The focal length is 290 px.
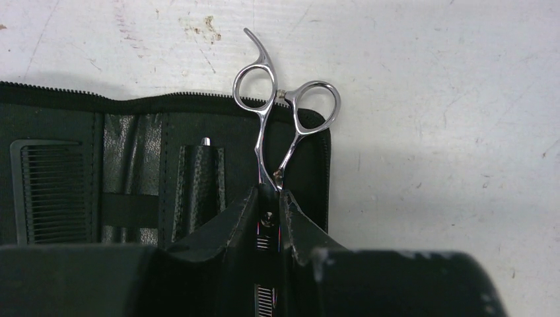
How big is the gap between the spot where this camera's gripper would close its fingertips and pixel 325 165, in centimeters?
3.4

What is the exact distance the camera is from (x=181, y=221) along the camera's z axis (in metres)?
0.152

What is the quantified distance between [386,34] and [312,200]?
0.332ft

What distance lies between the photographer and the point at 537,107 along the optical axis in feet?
0.512

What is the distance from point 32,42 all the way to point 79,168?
0.282ft

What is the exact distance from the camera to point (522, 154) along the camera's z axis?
156 millimetres

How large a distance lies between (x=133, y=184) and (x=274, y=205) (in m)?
0.077

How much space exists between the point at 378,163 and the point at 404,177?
16mm

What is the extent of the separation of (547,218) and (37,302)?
0.216m

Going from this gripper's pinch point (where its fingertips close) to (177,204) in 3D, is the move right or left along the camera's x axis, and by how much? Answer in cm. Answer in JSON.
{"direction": "left", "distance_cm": 4.8}

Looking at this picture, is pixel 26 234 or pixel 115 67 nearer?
pixel 26 234

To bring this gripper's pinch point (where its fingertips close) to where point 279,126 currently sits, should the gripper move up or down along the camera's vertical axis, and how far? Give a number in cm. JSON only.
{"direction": "up", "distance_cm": 3.6}

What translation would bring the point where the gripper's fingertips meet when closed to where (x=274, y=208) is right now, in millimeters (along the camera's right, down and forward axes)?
(3, 7, 0)

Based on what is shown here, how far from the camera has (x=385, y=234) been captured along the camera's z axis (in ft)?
0.522

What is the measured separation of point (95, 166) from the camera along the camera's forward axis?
149mm

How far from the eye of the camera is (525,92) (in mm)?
156

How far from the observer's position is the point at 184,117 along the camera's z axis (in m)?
0.153

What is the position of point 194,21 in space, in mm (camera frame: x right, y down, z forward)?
(-48, -80, 162)

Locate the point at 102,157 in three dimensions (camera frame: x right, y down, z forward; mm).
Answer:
(-94, -2, 151)

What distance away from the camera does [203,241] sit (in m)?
0.079

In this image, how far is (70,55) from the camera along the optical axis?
0.539ft

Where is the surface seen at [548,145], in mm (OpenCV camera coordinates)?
(149, -9, 156)

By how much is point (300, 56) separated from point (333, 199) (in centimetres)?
8.3
